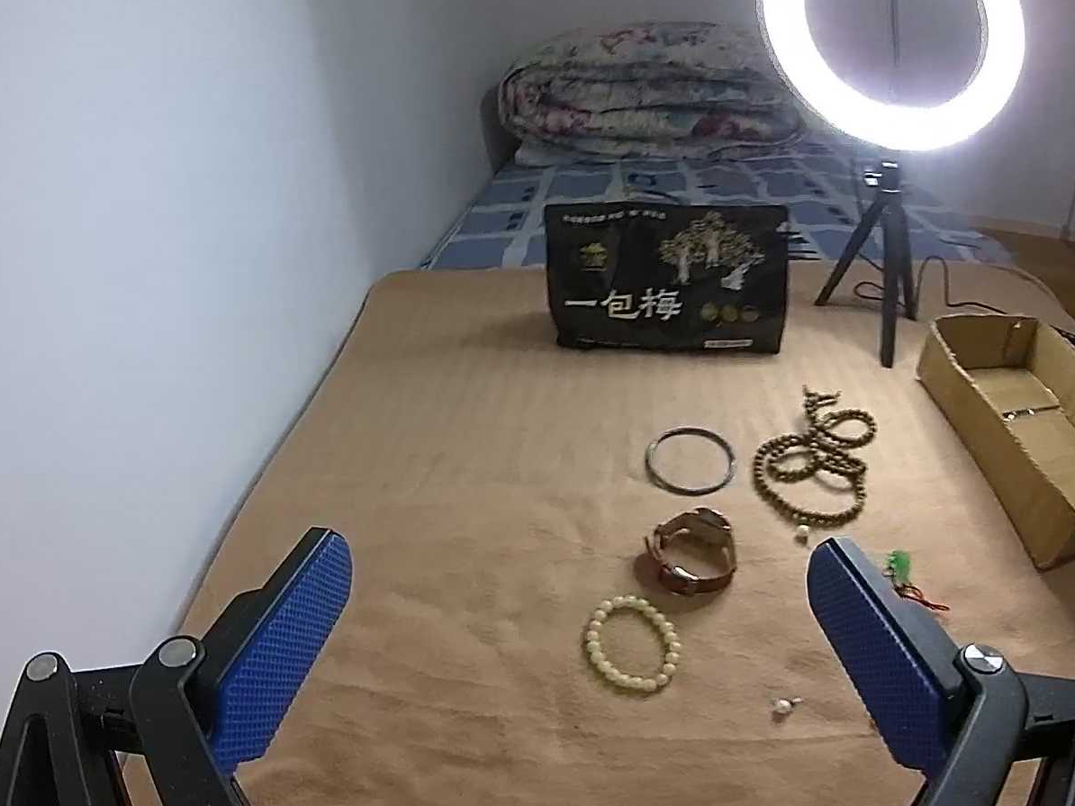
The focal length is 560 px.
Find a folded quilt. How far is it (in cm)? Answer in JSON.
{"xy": [645, 90], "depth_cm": 112.0}
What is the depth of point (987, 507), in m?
0.342
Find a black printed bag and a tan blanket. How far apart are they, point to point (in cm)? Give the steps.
Black printed bag: at (666, 280), depth ≈ 52.6 cm
Tan blanket: at (438, 487), depth ≈ 42.7 cm
Offset in the image plane ≈ 26.8 cm
Depth offset = 52.6 - 42.7 = 9.9 cm
Straight-line distance = √(offset in the image plane² + depth offset²) = √(26.8² + 9.9²) = 28.6 cm
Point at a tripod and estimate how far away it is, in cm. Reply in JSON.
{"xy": [890, 22], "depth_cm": 36.8}
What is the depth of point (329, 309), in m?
0.594
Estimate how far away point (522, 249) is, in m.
0.834
